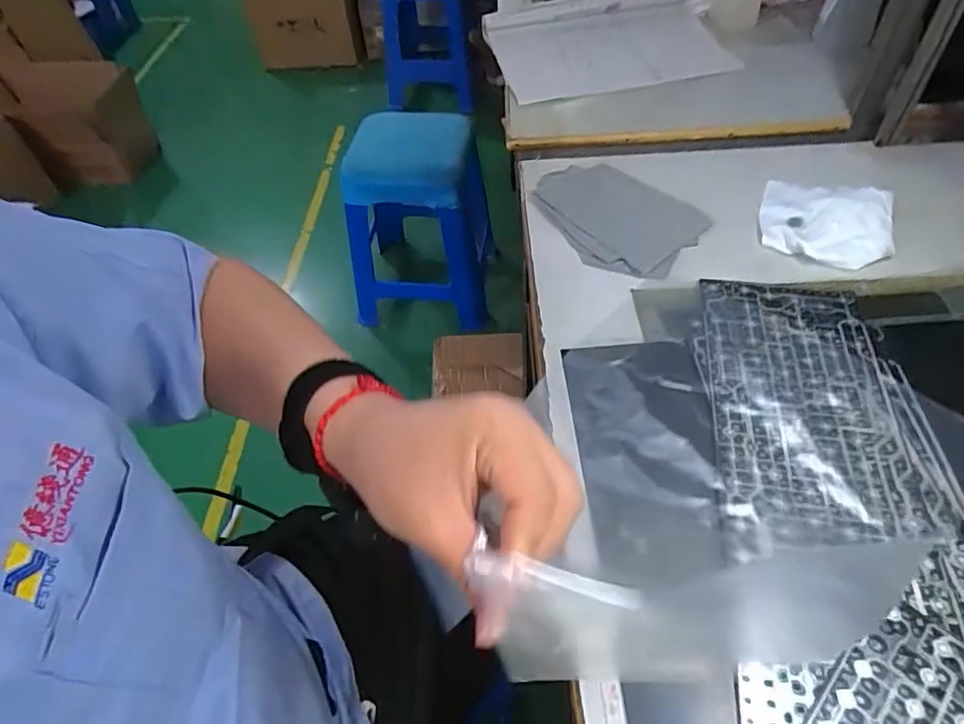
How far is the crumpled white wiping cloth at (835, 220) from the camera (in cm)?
50.8
